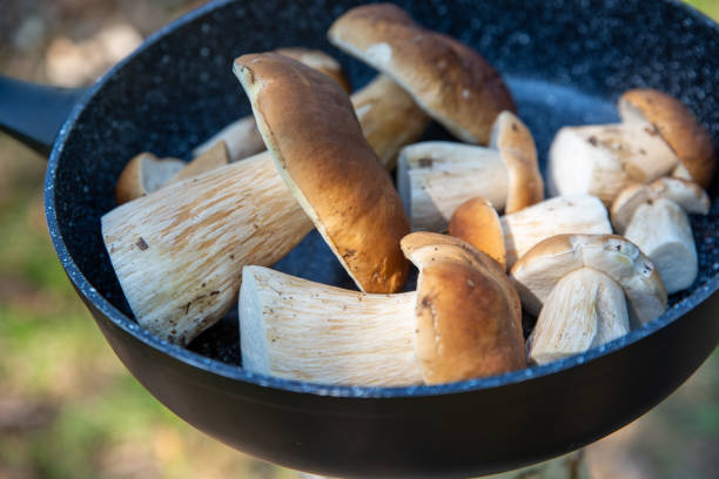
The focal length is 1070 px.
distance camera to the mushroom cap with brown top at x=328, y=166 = 37.4 centimeters
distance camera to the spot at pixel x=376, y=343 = 38.4 centimeters
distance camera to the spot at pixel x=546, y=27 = 54.9 centimeters
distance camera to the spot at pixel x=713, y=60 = 48.5 centimeters
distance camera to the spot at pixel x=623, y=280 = 39.7 centimeters
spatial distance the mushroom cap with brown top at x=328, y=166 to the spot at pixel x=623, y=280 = 11.8 centimeters
